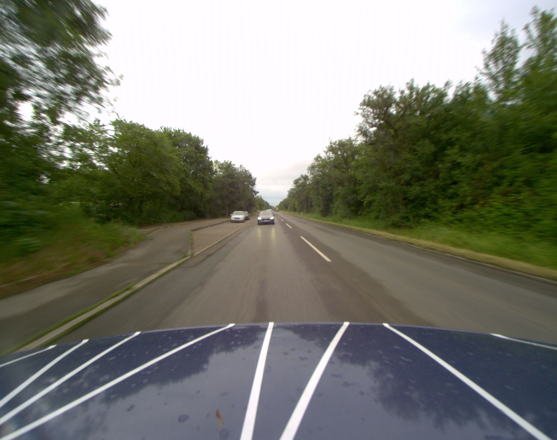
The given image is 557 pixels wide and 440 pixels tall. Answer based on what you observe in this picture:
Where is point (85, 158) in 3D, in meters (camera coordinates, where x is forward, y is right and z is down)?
(14.17, -12.82, -4.06)

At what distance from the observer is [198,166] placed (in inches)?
1441

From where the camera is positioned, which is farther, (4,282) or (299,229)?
(299,229)

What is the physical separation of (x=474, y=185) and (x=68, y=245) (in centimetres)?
1610

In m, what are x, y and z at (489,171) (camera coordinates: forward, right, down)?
(10.64, 9.82, -2.26)

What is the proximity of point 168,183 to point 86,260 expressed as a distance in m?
20.4

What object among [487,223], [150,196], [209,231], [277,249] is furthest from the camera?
[150,196]

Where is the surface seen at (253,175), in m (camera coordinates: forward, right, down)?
(72.26, -8.37, -14.57)

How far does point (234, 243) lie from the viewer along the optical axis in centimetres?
1132

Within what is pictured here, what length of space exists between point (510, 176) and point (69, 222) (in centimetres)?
1702

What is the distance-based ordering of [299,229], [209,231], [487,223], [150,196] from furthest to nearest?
[150,196], [299,229], [209,231], [487,223]

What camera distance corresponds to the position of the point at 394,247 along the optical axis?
10650 millimetres

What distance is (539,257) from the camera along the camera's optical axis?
7095 mm

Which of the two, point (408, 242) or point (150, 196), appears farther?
point (150, 196)

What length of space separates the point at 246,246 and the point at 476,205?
453 inches

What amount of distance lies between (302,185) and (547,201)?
46919mm

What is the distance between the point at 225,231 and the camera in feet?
55.7

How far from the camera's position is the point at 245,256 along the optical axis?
8.10 meters

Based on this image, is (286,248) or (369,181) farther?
(369,181)

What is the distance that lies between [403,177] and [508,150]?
187 inches

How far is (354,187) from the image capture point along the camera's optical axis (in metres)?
26.3

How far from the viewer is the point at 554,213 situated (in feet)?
25.5

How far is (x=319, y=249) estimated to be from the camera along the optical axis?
366 inches
